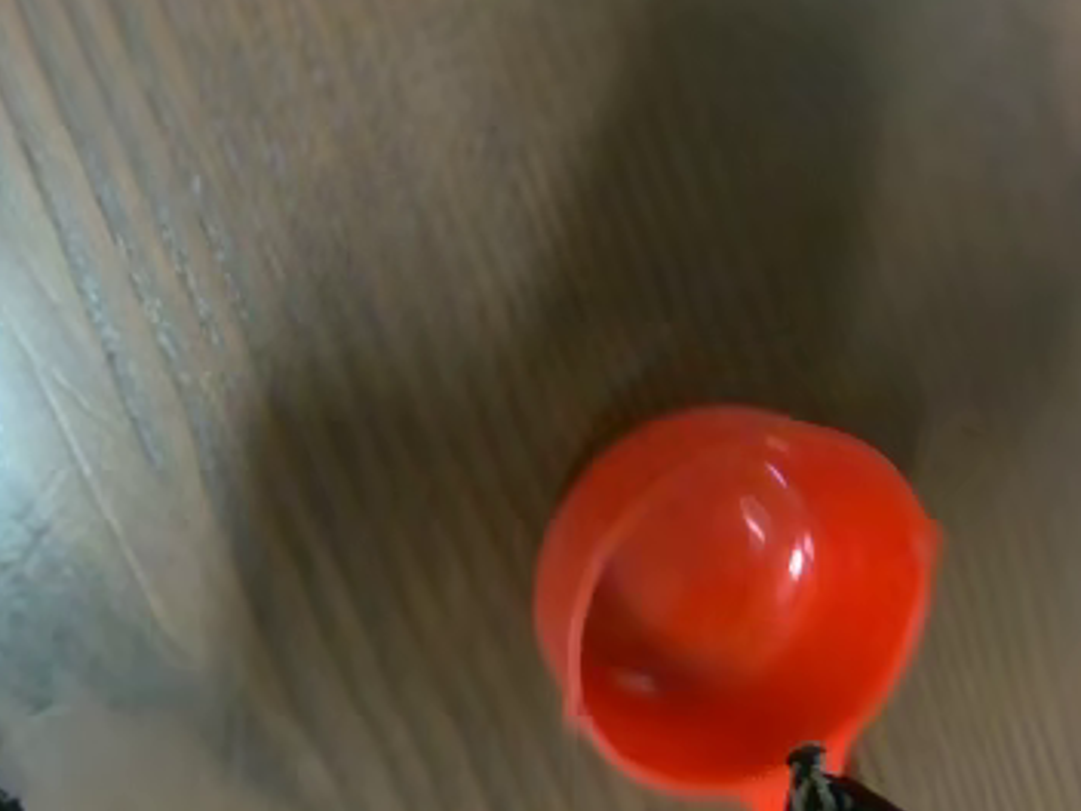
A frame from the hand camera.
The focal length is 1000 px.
depth of the scoop:
181 mm
width across the scoop:
65 mm
